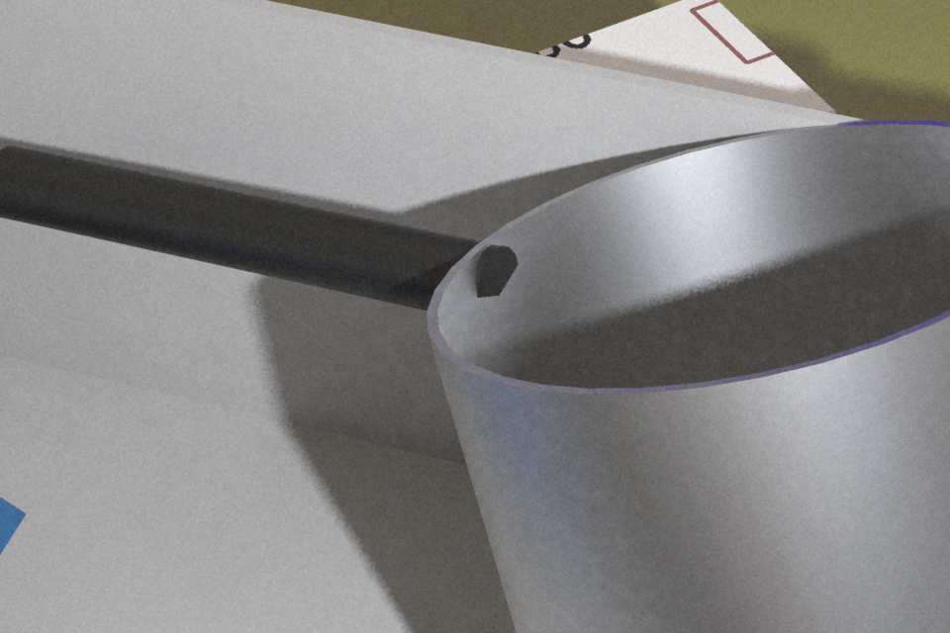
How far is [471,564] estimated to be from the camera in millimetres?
1015

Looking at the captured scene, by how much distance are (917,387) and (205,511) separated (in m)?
0.330

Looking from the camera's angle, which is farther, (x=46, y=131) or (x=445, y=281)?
(x=46, y=131)

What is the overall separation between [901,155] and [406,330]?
0.189 meters

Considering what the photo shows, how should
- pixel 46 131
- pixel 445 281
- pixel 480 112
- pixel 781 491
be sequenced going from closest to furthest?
pixel 781 491 < pixel 445 281 < pixel 480 112 < pixel 46 131

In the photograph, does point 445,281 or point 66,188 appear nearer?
point 445,281

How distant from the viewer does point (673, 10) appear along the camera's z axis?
1.038 m

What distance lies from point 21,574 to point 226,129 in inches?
6.07

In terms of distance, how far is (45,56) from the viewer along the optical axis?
99.4cm

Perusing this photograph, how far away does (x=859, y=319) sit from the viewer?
3.041 feet

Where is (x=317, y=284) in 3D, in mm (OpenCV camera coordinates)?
(-44, -9, 913)

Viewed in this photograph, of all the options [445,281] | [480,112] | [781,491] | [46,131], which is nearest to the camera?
[781,491]

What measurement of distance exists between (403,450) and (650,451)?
0.941ft

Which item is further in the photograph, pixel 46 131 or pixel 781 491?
pixel 46 131

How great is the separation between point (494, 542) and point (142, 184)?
0.554 ft

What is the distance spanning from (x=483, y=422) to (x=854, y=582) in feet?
0.330

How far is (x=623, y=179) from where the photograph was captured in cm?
91.2

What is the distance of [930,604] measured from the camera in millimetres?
787

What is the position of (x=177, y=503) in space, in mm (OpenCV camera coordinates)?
(-94, 60, 1036)

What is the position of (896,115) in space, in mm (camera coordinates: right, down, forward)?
(153, -73, 1184)

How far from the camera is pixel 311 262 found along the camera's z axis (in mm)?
907

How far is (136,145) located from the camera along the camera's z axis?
1006 mm

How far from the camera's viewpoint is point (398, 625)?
39.20 inches
